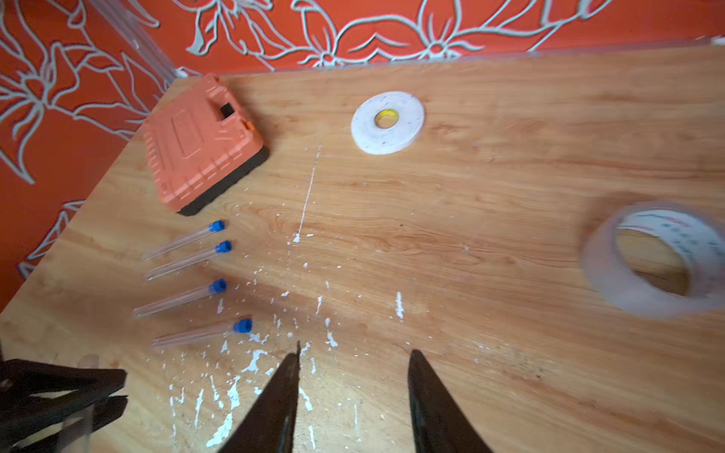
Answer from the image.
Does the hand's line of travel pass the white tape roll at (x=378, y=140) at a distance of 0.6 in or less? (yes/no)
No.
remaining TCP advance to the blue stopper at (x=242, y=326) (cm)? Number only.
17.5
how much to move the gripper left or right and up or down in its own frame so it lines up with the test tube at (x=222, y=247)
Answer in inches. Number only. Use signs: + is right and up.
-8.3, -5.0
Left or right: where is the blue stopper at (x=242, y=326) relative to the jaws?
left
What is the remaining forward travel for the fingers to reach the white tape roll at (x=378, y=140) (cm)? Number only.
36.5
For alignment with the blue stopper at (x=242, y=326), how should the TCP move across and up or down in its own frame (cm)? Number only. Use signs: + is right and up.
-14.8, -17.5
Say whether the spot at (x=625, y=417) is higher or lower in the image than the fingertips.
Lower.
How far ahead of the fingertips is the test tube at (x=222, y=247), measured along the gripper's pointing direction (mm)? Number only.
277
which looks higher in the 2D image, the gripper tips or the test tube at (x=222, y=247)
The test tube at (x=222, y=247).
